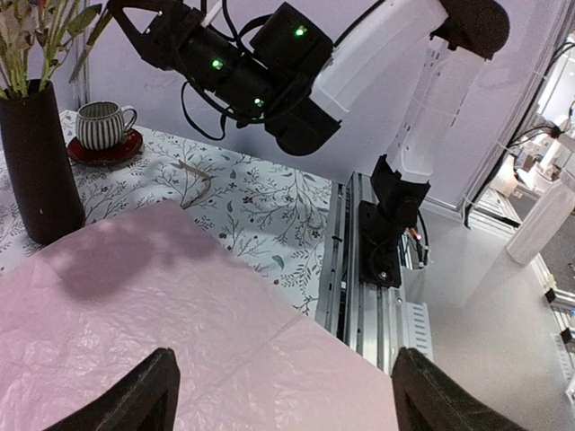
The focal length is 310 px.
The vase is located 37.0 cm from the end effector's fingertips.
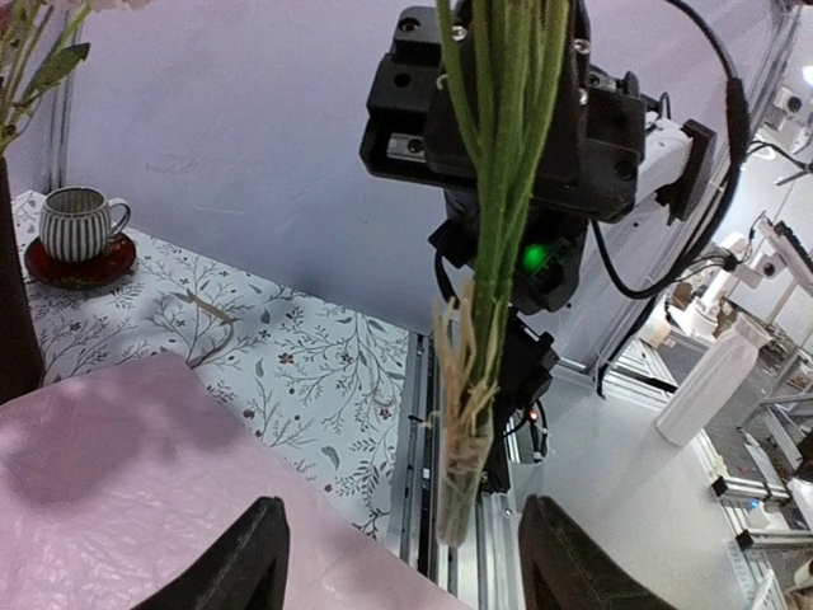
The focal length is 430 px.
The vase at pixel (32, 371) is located 39.3 cm from the end effector's fingertips.
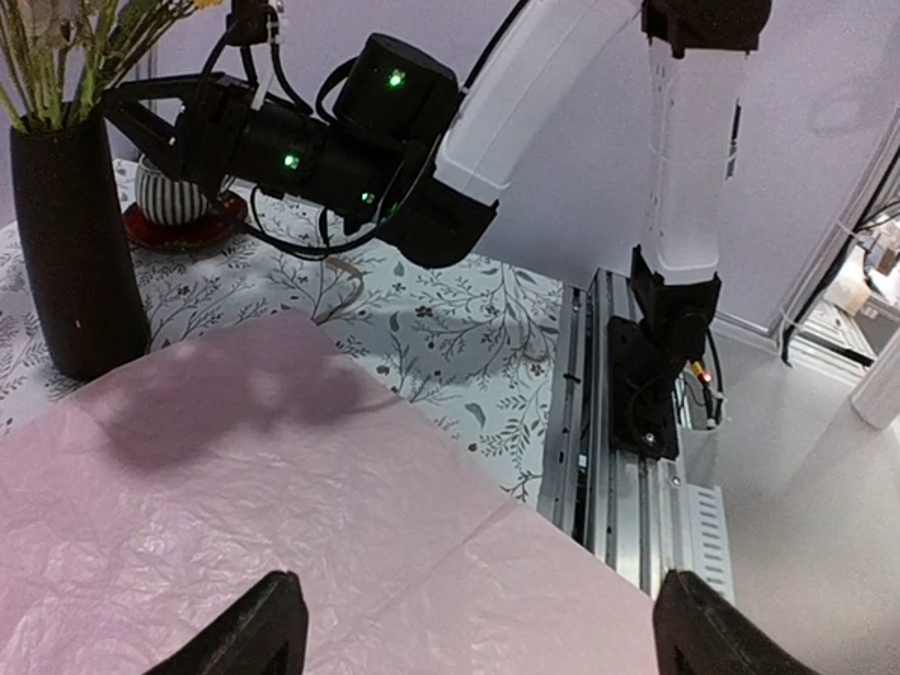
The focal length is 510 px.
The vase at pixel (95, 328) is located 38.1 cm from the end effector's fingertips.
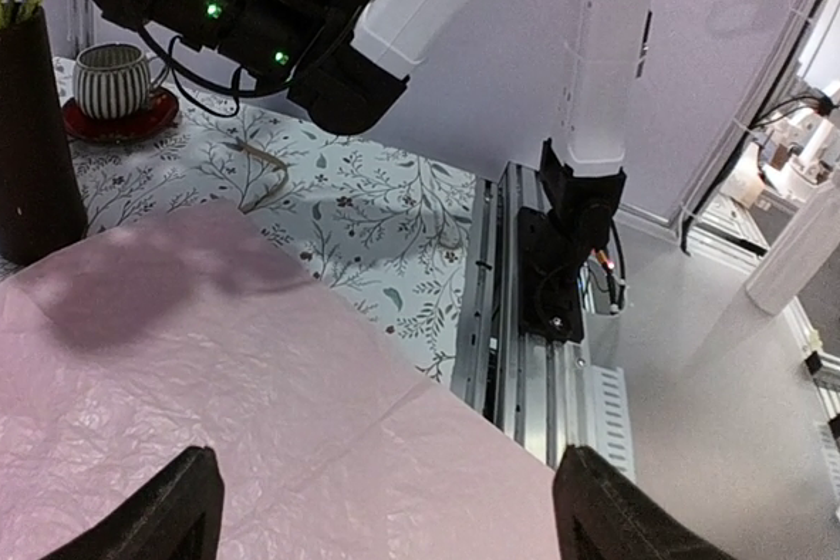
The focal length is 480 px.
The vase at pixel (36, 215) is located 37.8 cm from the end effector's fingertips.
